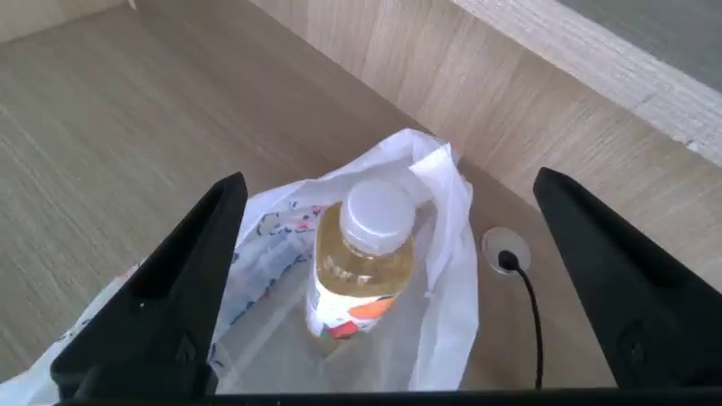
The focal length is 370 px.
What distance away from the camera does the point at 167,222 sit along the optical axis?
31.8 cm

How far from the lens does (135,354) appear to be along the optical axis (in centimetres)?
6.2

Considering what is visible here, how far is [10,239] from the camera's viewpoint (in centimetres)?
28.7

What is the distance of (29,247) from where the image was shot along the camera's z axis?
28.6 cm

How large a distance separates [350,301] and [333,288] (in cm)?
1.6

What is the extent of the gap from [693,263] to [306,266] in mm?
358

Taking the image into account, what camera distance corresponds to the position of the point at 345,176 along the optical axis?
0.858 feet

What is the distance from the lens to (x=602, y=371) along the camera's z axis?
1.119 ft

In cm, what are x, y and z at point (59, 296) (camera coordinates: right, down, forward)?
(-22.6, 7.4, 27.3)

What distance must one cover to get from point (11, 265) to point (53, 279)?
0.03 m

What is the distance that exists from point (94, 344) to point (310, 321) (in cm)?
25.7

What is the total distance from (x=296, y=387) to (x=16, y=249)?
0.25 m

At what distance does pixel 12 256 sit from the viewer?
0.922 ft

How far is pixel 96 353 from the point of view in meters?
0.06

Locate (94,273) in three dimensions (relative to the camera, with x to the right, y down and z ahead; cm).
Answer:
(-20.8, 5.9, 28.5)

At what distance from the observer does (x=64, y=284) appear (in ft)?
0.91

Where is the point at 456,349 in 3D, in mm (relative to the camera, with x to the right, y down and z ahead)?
(63, 96, 233)
